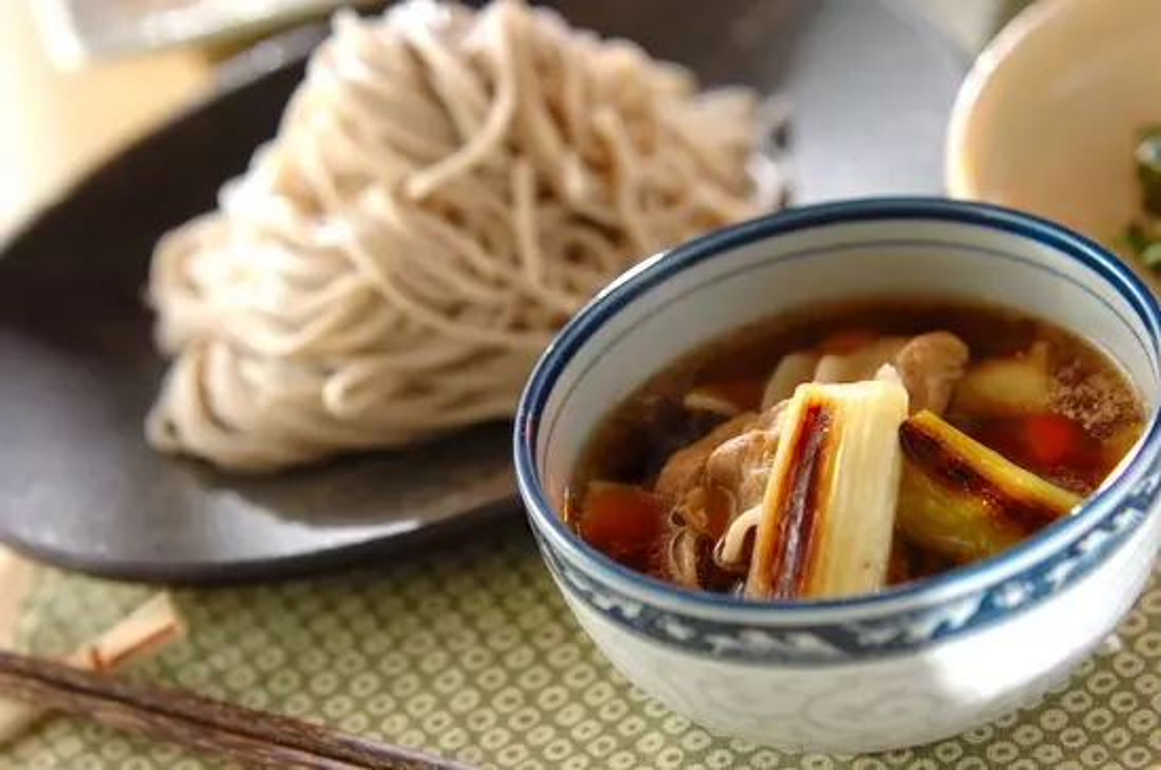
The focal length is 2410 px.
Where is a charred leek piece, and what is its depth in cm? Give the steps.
Location: (830, 493)
Endpoints: (800, 597), (863, 383)
Apparent span = √((863 - 800)² + (597 - 383)²) = 223 px
Real span ≈ 3.8 cm
Depth = focal length × real span / apparent span = 2410 × 3.8 / 223 = 41.1 cm
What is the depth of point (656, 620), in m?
0.396
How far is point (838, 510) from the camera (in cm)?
40.9
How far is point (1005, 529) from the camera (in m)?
0.414
